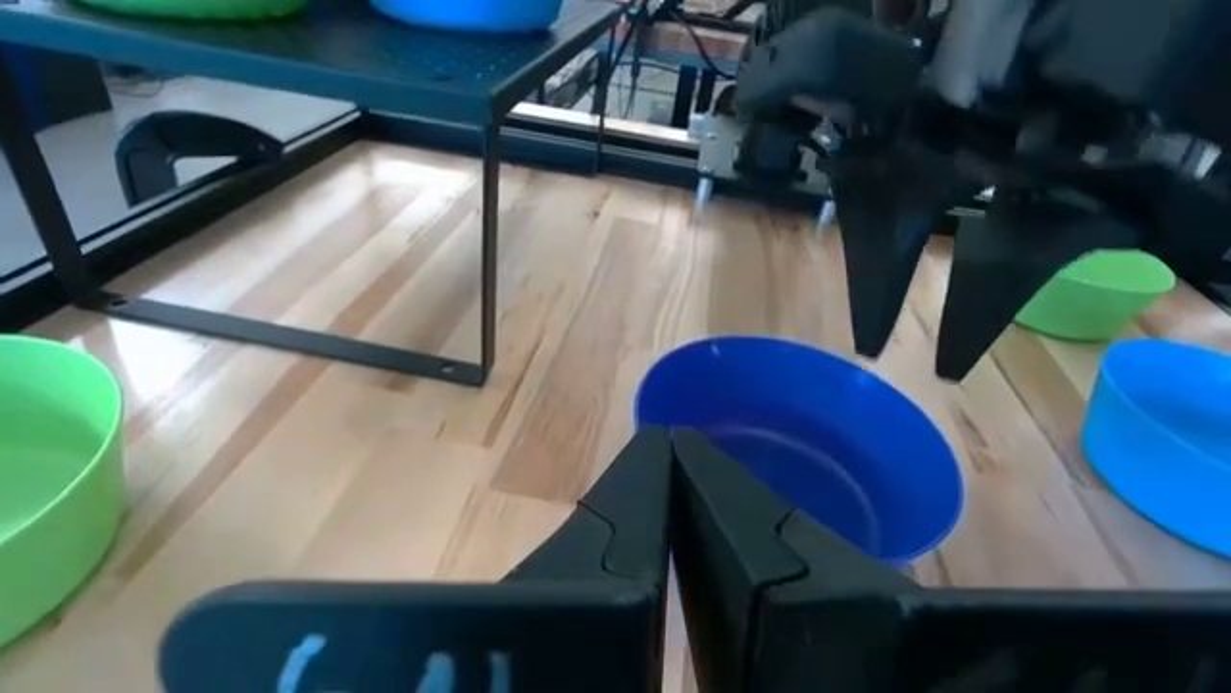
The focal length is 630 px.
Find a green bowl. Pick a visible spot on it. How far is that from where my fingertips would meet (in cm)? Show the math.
Where the fingertips would meet: pixel (677, 461), depth ≈ 11.0 cm
Green bowl: pixel (62, 403), depth ≈ 21.8 cm
Forward = object depth − fingertip depth = 21.8 − 11.0 = 10.8 cm
Right of the fingertips ≈ -20.8 cm
Down from the fingertips ≈ -0.1 cm
Total distance = √(forward² + right² + down²) = √(10.8² + (-20.8)² + (-0.1)²) = 23.4 cm
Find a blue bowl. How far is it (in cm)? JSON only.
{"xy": [1156, 432], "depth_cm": 25.8}
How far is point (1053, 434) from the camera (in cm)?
32.3
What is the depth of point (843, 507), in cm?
25.5
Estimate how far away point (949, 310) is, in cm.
25.5
